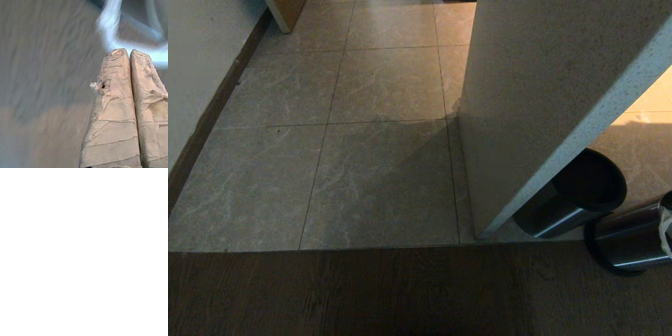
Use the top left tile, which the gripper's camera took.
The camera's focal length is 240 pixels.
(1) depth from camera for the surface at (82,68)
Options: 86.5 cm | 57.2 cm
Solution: 57.2 cm
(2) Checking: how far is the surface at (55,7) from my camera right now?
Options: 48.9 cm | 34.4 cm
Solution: 48.9 cm
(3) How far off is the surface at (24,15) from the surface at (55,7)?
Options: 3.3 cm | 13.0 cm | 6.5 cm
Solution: 6.5 cm
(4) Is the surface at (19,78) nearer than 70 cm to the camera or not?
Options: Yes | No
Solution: Yes
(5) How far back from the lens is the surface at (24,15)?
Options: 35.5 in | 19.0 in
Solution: 19.0 in
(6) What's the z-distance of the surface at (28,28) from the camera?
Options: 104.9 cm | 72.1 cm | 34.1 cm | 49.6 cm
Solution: 49.6 cm
